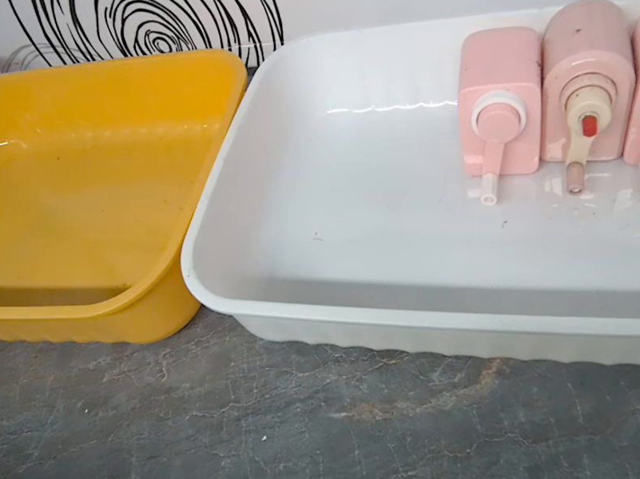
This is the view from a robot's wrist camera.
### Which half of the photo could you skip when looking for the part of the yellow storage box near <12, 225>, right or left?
right

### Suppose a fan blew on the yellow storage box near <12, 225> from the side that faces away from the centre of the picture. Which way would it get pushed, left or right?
right

